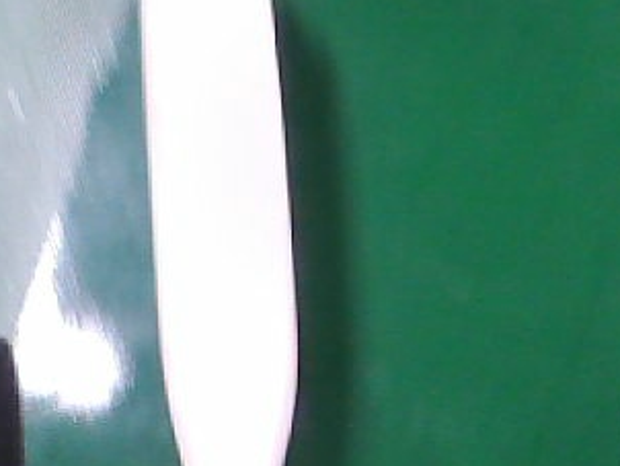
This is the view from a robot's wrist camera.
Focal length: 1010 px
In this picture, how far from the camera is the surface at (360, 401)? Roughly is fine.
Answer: 0.33 m
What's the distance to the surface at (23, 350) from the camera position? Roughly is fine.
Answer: 0.33 m
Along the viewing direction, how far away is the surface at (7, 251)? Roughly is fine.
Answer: 0.34 m
